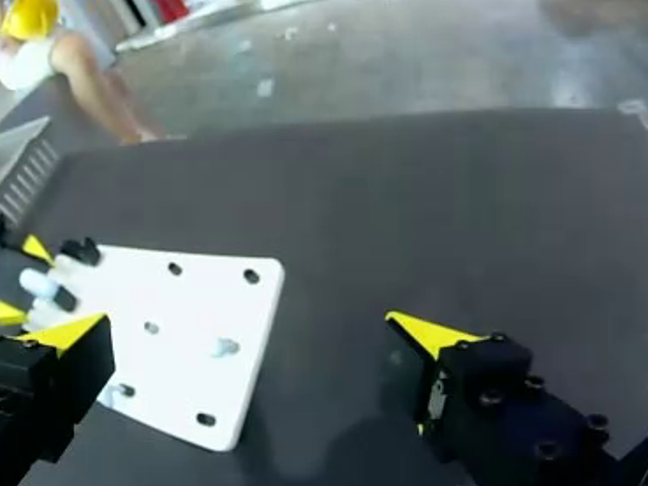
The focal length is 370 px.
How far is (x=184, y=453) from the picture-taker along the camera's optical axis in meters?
0.235

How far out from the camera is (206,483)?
21.9 centimetres

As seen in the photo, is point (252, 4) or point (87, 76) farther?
point (252, 4)

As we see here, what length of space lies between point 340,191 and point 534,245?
178mm

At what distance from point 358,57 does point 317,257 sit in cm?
178.9

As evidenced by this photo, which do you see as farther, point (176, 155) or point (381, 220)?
point (176, 155)

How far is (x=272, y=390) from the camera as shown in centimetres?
25.3

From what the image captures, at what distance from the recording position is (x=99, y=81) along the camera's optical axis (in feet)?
3.218

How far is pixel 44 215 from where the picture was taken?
44.8 centimetres

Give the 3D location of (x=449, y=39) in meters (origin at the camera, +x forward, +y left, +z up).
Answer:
(1.649, -0.694, 1.011)

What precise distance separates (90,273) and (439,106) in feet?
4.631

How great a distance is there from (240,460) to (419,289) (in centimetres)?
17.7

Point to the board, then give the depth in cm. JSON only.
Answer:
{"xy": [184, 335], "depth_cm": 28.6}

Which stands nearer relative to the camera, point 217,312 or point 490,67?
point 217,312

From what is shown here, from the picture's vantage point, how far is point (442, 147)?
0.337m

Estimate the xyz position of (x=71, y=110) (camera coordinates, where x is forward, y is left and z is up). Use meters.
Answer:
(1.007, 0.860, 0.441)

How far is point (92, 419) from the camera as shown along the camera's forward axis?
259mm

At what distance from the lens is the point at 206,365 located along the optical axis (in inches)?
10.54
